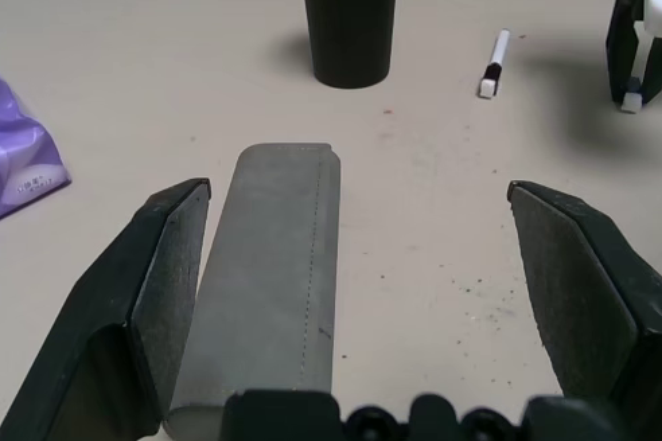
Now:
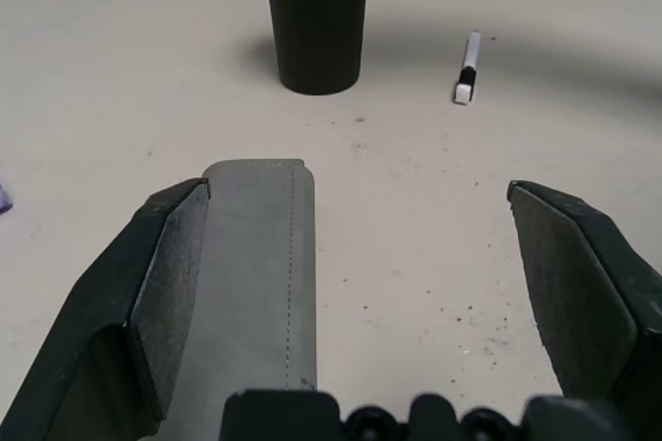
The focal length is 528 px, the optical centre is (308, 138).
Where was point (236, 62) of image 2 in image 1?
[273, 58]
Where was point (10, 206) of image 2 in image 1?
[69, 182]
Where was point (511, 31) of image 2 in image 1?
[541, 30]
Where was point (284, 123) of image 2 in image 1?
[316, 113]
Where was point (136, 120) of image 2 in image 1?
[181, 109]
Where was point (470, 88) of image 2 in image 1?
[494, 83]
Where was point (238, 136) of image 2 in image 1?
[273, 125]
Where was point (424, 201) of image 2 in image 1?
[443, 185]
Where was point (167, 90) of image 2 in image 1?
[209, 83]
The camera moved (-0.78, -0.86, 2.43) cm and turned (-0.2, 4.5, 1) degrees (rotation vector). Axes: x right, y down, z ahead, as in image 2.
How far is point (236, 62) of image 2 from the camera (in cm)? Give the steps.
Same point in image 1: (273, 58)
Lens distortion: small
With the camera's turn undone = (273, 58) rotated by (0.2, -4.5, -1) degrees = (230, 56)
Disparity in x = 230 - 236 = -6 px, too small to triangulate
Depth by eye ≈ 41.9 cm
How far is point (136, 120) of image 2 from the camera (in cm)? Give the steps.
Same point in image 1: (181, 109)
Lens distortion: small
With the camera's turn undone = (181, 109) rotated by (0.2, -4.5, -1) degrees = (136, 109)
Disparity in y = 109 - 120 = -11 px
Pixels from centre = 109 - 138 = -29 px
Depth = (focal length × move down - pixels from centre × move ahead) / disparity = (528 × (-0.86) - (-29) × 2.43) / (-11) = (-454.08 - (-70.47)) / (-11) = -383.61 / (-11) = 34.9 cm
